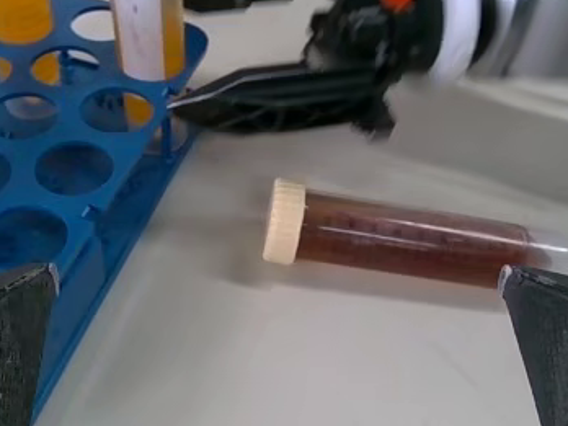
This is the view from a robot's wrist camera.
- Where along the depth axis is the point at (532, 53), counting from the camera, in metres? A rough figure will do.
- 0.27 metres
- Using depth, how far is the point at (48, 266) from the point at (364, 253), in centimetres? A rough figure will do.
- 17 centimetres
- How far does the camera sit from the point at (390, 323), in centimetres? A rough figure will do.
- 26 centimetres
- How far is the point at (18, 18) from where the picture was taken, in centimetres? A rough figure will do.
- 26 centimetres
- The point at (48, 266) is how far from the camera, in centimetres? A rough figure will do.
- 9 centimetres
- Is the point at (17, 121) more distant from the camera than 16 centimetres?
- yes
